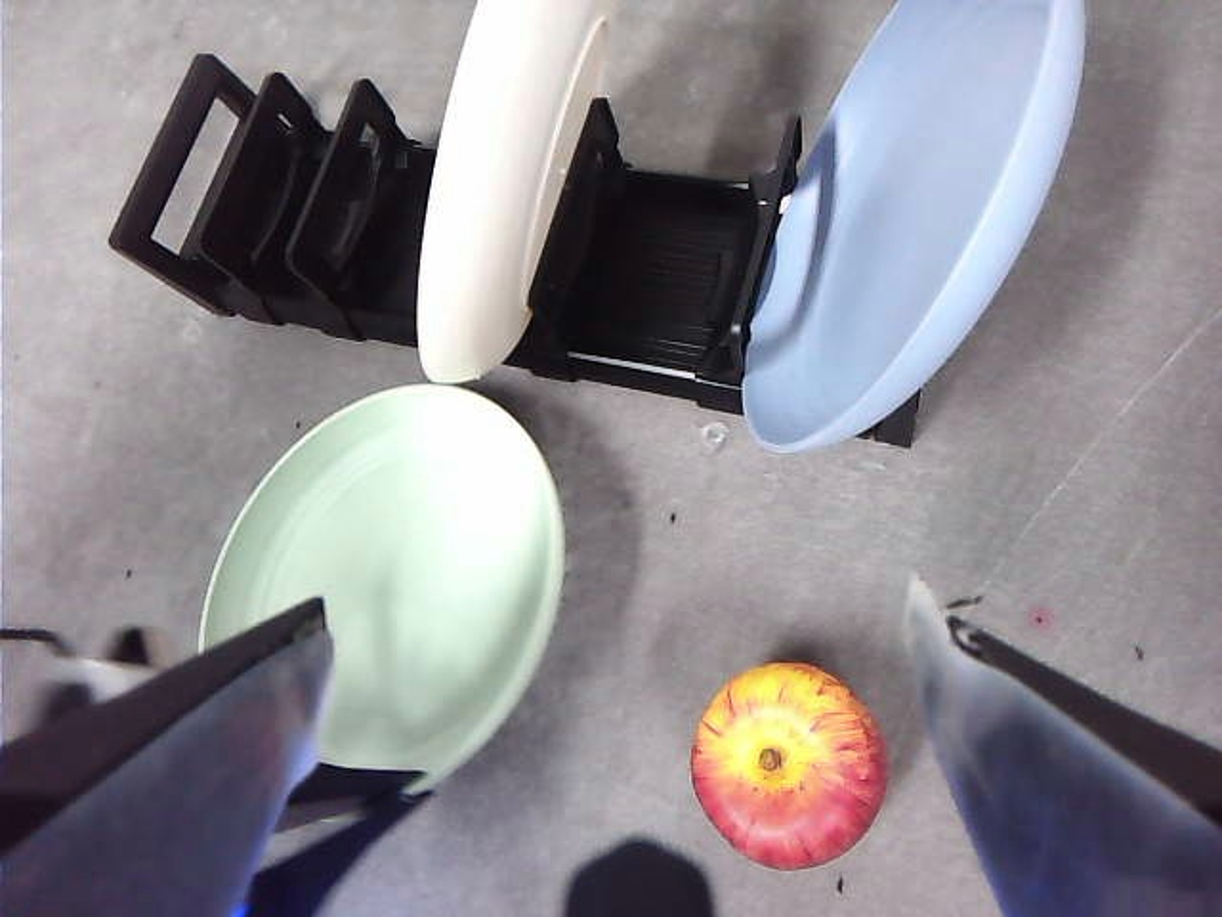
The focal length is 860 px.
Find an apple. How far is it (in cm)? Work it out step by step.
Location: (787, 767)
Edge pixels: (719, 828), (857, 702)
Size in the image = sqrt((857 - 719)^2 + (828 - 702)^2) = 187 px
Actual size: about 6.6 cm
Depth = focal length * actual size / size in the image = 860 * 6.6 / 187 = 30.4 cm
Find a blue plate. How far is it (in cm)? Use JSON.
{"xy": [917, 213], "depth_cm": 31.3}
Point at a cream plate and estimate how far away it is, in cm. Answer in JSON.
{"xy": [501, 182], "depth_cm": 27.9}
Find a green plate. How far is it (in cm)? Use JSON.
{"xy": [392, 562], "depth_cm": 42.9}
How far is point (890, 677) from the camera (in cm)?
35.9
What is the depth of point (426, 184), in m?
0.49
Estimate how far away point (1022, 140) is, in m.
0.22
